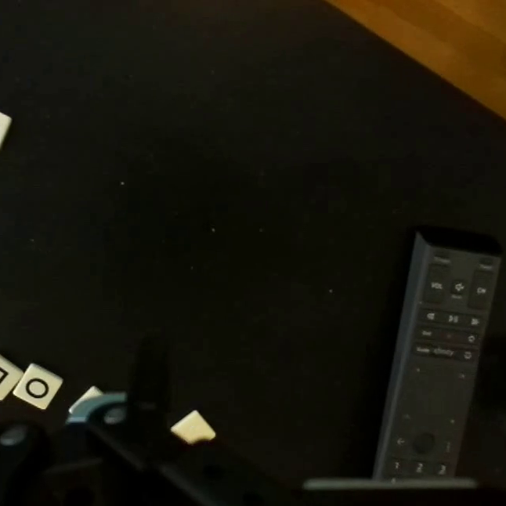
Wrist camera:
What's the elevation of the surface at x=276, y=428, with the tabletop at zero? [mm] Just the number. 0
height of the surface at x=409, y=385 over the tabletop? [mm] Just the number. 20
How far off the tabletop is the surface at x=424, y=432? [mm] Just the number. 21
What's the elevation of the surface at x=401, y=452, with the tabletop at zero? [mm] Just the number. 22
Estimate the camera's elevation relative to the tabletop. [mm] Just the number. 294
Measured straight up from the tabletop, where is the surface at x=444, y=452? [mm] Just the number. 22
